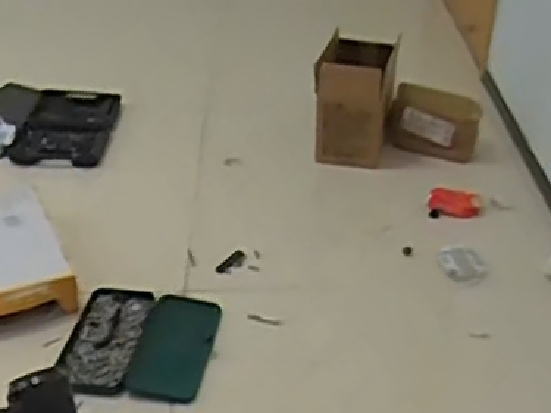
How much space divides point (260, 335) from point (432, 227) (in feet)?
1.352

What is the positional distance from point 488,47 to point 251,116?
649 mm

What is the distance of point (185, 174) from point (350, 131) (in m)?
0.371

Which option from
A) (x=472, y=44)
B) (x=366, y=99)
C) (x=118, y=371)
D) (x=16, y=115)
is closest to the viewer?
(x=118, y=371)

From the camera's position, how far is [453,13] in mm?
2469

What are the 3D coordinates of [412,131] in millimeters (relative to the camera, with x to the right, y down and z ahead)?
(309, -170, 1949)

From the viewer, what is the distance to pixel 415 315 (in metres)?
1.528

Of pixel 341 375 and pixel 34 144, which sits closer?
pixel 341 375

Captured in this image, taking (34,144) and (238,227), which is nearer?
(238,227)

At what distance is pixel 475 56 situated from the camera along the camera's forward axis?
90.56 inches

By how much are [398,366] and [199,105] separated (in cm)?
91.3

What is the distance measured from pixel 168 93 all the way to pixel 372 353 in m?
0.947

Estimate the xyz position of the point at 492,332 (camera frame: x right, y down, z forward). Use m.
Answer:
(0.380, 0.221, 1.498)

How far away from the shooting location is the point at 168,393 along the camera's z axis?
1.401 meters

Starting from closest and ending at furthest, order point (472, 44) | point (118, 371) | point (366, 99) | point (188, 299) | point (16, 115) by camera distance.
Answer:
1. point (118, 371)
2. point (188, 299)
3. point (366, 99)
4. point (16, 115)
5. point (472, 44)

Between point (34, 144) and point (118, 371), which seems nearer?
point (118, 371)

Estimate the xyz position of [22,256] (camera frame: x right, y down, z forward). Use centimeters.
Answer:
(-44.6, 8.8, 156.2)

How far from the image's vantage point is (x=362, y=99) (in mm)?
1829

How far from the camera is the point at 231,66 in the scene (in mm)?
2365

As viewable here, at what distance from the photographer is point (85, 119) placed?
2.098 metres

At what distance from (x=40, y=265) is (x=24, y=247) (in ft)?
0.152

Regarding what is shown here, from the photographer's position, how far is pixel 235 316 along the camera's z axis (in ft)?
5.146

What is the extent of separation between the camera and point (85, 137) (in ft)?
6.715
